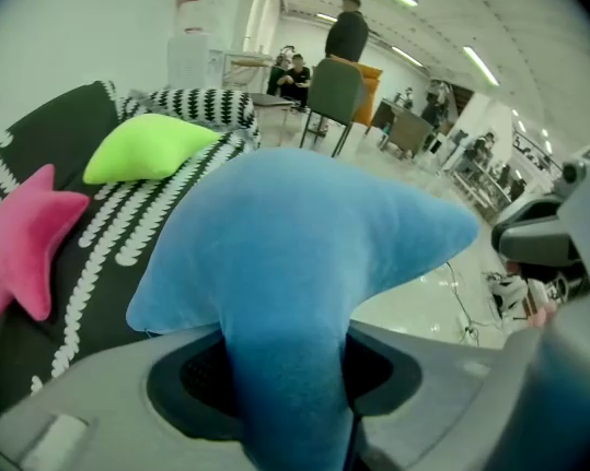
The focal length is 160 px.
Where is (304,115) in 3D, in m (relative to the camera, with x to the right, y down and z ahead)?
(0.178, -2.089, 2.500)

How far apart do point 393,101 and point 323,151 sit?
190.7 cm

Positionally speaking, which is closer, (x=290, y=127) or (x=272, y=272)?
(x=272, y=272)

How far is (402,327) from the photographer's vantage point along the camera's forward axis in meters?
0.697

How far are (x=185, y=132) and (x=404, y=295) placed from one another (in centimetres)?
117.7

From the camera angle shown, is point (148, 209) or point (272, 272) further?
point (148, 209)

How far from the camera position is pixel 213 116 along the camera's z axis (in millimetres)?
512

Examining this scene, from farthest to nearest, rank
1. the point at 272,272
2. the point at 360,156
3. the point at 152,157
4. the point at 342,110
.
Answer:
the point at 360,156 → the point at 342,110 → the point at 152,157 → the point at 272,272

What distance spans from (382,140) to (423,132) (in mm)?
892

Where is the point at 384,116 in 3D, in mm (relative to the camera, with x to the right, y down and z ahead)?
(1615, -2144, 2391)

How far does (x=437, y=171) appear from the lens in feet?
10.010

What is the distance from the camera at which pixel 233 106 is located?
49.6 cm

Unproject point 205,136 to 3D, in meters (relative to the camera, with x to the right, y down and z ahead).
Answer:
(-0.231, -0.259, 0.358)

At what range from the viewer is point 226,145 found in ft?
1.729

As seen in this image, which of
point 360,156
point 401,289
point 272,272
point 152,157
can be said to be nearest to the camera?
point 272,272

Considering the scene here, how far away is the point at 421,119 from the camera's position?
1.827m

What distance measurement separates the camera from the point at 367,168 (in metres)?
1.681

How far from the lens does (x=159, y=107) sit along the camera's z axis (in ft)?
1.433

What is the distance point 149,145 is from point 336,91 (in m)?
1.274

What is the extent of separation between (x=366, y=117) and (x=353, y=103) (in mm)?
209

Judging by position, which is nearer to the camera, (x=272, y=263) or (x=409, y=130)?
(x=272, y=263)

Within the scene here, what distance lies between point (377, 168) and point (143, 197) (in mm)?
2113

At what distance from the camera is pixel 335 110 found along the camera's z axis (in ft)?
3.575
